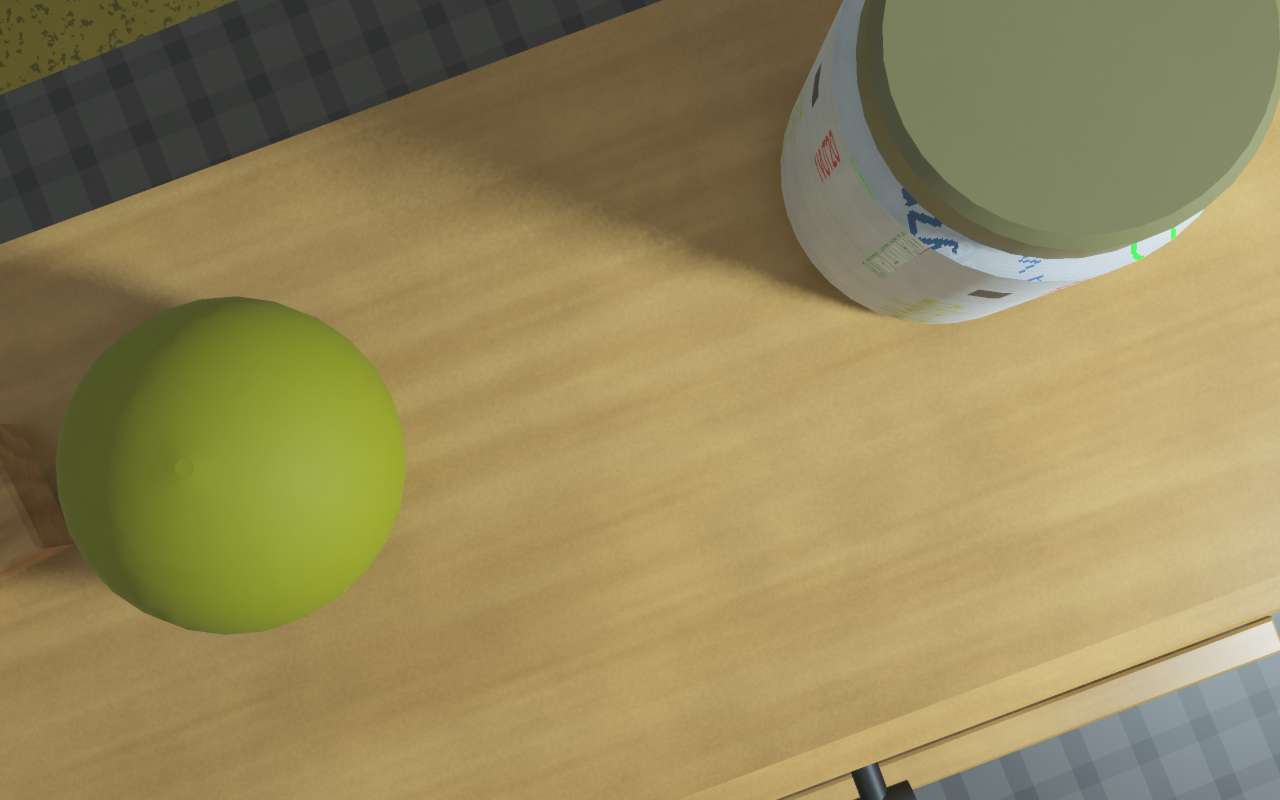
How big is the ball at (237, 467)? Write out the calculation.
Real size ≈ 6.4 cm
Endpoints: (69, 403), (391, 526)
Size in the image = √((391 − 69)² + (526 − 403)²) = 345 px
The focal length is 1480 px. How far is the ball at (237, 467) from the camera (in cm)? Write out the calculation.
Depth = focal length × real size / size in the image = 1480 × 6.4 / 345 = 27.5 cm
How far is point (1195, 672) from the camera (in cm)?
49.5
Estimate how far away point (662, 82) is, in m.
0.331
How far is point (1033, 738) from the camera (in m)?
0.495
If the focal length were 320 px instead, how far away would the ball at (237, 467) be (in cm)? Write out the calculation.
Depth = focal length × real size / size in the image = 320 × 6.4 / 345 = 5.9 cm
